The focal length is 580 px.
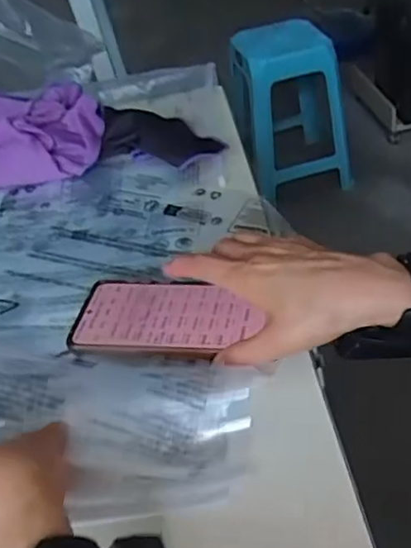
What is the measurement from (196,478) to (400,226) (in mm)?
1631

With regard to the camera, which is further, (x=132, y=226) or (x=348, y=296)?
(x=132, y=226)

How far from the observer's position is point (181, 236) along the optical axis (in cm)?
55.8

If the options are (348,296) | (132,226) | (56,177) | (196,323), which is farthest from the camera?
(56,177)

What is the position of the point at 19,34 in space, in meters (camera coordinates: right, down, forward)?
(-0.218, -0.280, 0.821)

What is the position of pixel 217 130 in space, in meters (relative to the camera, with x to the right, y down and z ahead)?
(0.018, -0.147, 0.669)

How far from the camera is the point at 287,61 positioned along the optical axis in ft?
5.716

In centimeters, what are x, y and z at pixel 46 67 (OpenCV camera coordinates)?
(-20.0, -26.0, 87.2)

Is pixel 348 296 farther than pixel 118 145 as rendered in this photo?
No

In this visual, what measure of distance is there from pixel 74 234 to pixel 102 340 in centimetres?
17.5

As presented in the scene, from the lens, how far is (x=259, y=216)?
558mm

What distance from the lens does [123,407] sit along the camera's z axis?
14.78 inches

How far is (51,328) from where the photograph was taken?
0.490 m

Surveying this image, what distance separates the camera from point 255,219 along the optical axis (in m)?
0.556

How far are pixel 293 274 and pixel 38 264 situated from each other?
0.267m

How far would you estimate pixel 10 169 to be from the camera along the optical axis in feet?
2.195

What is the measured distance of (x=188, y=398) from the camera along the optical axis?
37.2cm

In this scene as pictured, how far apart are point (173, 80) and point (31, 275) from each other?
0.382 m

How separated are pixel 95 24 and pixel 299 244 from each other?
172.1 centimetres

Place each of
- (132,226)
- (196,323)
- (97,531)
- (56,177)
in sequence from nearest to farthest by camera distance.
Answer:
(97,531)
(196,323)
(132,226)
(56,177)

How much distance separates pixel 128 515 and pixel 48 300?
22.4 cm

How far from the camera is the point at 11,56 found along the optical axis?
0.835m

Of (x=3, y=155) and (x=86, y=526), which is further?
(x=3, y=155)
